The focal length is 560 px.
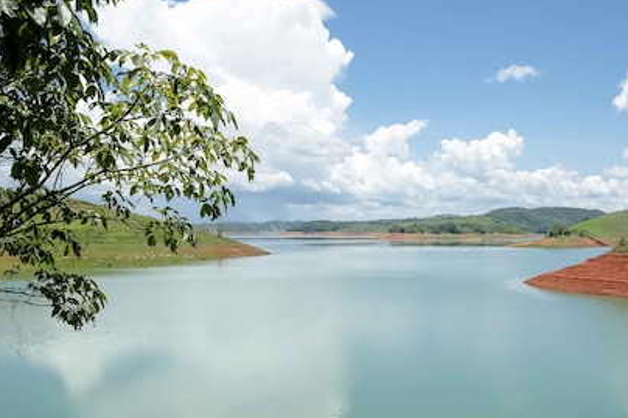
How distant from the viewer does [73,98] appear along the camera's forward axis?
456 cm

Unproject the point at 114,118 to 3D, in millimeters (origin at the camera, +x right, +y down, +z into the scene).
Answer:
(-1592, -715, 4805)

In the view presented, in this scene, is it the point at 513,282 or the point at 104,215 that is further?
the point at 513,282

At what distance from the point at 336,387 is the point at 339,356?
4.18 meters

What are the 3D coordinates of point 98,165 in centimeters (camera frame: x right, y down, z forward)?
(-181, -36, 506)

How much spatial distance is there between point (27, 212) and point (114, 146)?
0.92 m

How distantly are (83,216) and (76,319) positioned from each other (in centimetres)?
98

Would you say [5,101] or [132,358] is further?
[132,358]

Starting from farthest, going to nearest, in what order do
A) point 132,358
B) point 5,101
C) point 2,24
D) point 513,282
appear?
point 513,282, point 132,358, point 5,101, point 2,24

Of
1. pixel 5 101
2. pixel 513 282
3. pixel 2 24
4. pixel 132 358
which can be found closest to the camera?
pixel 2 24

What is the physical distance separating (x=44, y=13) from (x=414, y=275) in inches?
2178

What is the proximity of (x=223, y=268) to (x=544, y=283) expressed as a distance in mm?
38987

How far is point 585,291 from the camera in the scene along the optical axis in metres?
40.6

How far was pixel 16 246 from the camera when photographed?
559cm

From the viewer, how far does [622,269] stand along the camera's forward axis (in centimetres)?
4081

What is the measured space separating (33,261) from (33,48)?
11.8 feet

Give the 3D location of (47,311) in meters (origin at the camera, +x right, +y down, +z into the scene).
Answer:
(-14.41, 5.71, 32.17)

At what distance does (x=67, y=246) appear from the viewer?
5.21 m

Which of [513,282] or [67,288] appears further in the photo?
[513,282]

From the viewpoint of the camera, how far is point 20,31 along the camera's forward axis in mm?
2525

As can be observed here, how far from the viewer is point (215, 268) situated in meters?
68.9

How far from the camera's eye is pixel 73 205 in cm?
560

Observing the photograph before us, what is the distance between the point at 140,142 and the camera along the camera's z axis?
15.7ft
